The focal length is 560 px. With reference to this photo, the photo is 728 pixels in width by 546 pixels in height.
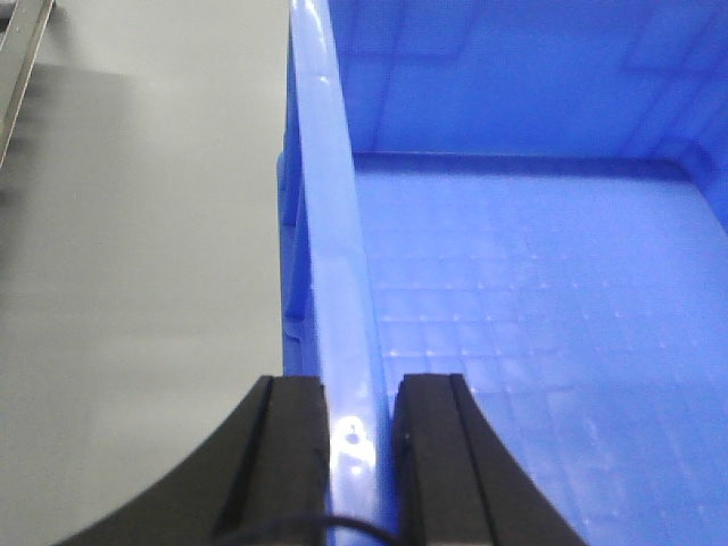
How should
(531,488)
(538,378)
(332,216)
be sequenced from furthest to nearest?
(538,378) → (332,216) → (531,488)

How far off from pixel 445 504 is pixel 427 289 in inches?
11.76

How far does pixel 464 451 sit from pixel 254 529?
0.117 ft

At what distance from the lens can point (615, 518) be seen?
0.287m

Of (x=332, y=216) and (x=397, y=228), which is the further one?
(x=397, y=228)

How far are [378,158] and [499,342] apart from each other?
14.5cm

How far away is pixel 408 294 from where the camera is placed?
0.355m

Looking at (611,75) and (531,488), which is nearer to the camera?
(531,488)

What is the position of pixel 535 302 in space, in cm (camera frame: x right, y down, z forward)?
(11.2, 3.3, 33.8)

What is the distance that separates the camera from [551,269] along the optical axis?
0.353 metres

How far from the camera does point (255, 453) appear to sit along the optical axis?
8.9cm

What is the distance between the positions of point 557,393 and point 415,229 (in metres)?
0.130

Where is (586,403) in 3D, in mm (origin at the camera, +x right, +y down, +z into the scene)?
(128, 84, 306)

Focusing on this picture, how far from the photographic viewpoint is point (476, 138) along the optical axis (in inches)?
15.23

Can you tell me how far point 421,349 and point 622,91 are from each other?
19.7 cm

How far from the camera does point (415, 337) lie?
0.331m

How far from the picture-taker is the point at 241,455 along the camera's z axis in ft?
0.277

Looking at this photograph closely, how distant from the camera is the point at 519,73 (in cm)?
36.0

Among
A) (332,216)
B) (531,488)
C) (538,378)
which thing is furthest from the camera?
(538,378)

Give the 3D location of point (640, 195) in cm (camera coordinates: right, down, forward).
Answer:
(21.5, -3.8, 41.7)

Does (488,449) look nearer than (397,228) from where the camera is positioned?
Yes

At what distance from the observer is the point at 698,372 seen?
0.331m
